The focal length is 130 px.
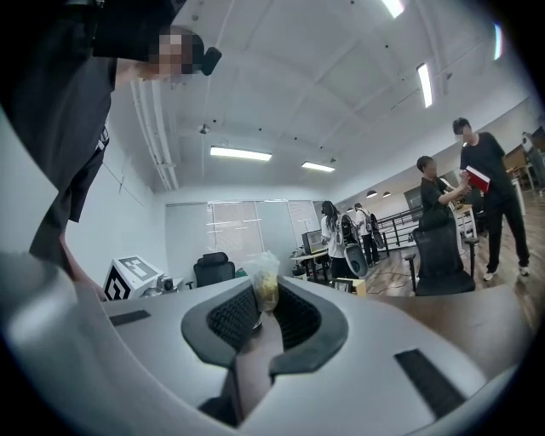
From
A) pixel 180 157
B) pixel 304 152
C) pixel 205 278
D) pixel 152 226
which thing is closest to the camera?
pixel 205 278

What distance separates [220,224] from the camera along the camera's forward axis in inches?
115.41

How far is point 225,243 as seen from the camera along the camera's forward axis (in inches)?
111.65

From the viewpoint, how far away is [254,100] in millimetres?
2002

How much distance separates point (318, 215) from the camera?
14.307 feet

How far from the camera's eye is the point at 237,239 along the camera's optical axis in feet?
9.782

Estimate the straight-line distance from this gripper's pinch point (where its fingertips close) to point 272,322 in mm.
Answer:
617

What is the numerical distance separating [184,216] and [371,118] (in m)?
5.537

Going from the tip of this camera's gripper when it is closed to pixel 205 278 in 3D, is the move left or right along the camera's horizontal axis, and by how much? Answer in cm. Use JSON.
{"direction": "left", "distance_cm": 81.6}

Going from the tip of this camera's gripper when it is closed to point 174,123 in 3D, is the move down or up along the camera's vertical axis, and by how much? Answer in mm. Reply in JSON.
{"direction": "up", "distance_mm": 1648}

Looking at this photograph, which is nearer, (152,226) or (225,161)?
(152,226)

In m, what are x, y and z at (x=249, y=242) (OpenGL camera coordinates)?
(-0.533, -0.660, -3.078)

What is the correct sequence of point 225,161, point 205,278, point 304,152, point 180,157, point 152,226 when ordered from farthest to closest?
point 304,152 > point 225,161 > point 180,157 > point 152,226 > point 205,278

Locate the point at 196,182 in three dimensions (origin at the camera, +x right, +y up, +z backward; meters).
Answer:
(-1.862, 0.814, -2.908)

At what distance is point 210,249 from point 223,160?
2.272 m

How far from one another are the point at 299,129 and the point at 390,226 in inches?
159.88

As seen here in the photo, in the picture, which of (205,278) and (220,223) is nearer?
(205,278)

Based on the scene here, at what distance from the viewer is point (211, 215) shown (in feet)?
9.490

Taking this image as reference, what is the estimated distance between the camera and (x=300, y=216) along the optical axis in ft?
13.104

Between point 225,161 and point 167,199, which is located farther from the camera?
point 225,161

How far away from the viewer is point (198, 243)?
8.525ft

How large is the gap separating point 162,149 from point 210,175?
151.8 cm

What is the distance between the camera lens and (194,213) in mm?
2741

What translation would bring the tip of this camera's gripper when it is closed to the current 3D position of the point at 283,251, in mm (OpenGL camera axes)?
(356, -922, -3258)

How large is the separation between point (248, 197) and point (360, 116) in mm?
3791

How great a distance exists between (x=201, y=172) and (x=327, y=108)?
11.322ft

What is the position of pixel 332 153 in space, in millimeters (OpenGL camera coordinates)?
(2164, 2166, -4030)
